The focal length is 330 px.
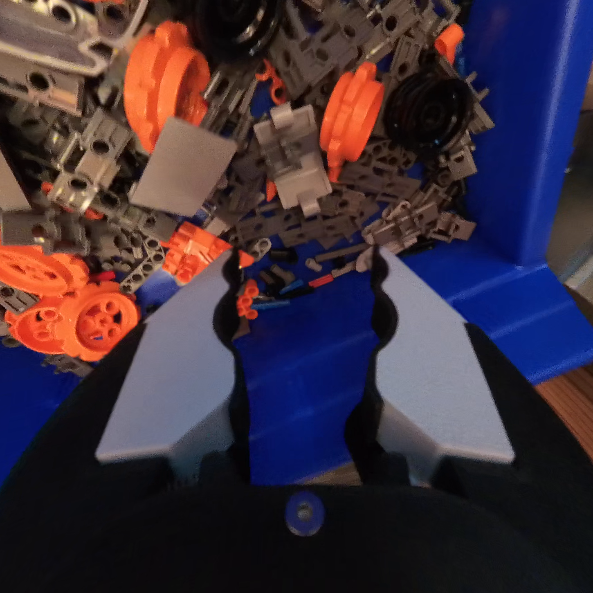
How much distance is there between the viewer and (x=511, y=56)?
0.391 feet

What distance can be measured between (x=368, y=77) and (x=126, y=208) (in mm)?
110

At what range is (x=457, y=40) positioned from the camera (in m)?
0.128

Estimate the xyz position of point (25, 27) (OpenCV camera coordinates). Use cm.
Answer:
(-7.8, -7.9, 9.6)

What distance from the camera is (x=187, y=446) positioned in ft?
0.215

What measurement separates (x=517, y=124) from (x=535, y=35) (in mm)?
31

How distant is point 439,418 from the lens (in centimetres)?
6.6

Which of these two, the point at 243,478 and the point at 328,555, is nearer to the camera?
the point at 328,555

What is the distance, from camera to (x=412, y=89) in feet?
0.430

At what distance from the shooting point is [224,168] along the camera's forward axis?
0.117 metres

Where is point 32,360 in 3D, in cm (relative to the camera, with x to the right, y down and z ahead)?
(-14.5, 3.5, 19.0)

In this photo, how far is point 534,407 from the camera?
6.8 cm

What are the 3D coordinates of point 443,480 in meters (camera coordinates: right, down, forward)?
(0.028, 0.034, 0.062)

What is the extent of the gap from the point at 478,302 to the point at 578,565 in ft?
0.457

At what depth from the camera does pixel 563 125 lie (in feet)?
0.395

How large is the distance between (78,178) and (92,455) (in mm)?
95

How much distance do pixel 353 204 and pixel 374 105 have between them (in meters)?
0.047

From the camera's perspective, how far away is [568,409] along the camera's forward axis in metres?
0.350
